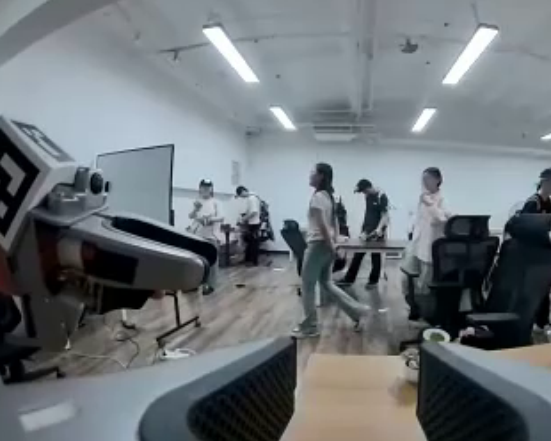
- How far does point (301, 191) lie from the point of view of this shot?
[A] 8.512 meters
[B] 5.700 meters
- B
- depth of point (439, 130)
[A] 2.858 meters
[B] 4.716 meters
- B
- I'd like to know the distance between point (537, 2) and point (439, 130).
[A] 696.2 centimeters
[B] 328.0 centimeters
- B
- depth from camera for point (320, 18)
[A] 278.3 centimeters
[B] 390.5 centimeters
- A
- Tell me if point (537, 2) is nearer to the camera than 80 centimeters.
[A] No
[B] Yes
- A
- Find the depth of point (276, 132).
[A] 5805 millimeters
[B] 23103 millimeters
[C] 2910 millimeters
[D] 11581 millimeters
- A
